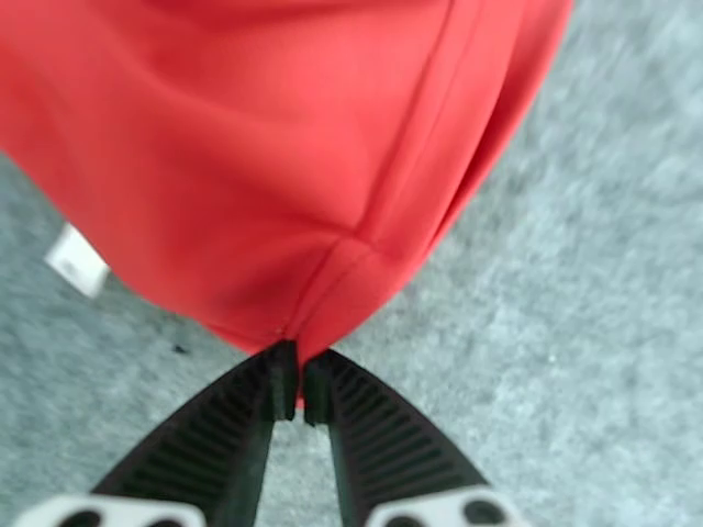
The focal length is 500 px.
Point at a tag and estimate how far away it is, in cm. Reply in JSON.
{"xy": [75, 261], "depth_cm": 13.4}
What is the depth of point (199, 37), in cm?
11.8
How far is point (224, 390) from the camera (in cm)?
10.5
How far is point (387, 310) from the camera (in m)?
0.132
